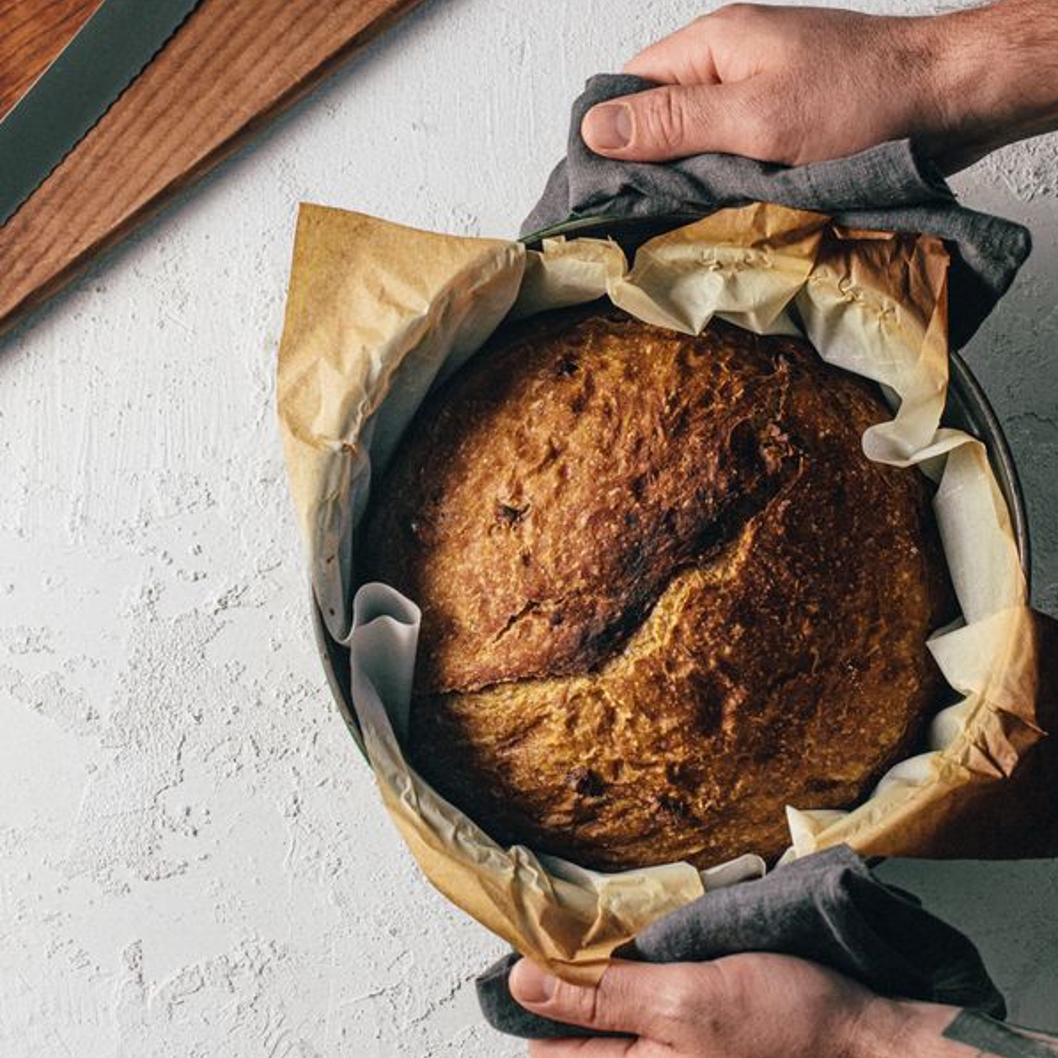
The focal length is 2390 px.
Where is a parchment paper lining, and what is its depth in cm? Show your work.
Position in the image: (676, 282)
Edges: (293, 318), (1030, 715)
Apparent size = √((1030 - 293)² + (715 - 318)²) = 837 px
Physical size ≈ 29.6 cm
Distance from the camera = focal length · physical size / apparent size = 2390 · 29.6 / 837 = 84.5 cm
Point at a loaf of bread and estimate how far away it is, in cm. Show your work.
Position in the image: (658, 587)
Edges: (419, 417), (897, 757)
Apparent size = √((897 - 419)² + (757 - 417)²) = 587 px
Physical size ≈ 20.7 cm
Distance from the camera = focal length · physical size / apparent size = 2390 · 20.7 / 587 = 84.3 cm
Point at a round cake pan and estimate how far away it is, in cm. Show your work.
Position in the image: (956, 417)
Edges: (312, 603), (972, 380)
Apparent size = √((972 - 312)² + (603 - 380)²) = 697 px
Physical size ≈ 24.2 cm
Distance from the camera = focal length · physical size / apparent size = 2390 · 24.2 / 697 = 83.0 cm
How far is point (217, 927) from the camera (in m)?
1.008
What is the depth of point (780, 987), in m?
0.819
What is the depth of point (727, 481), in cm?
83.1
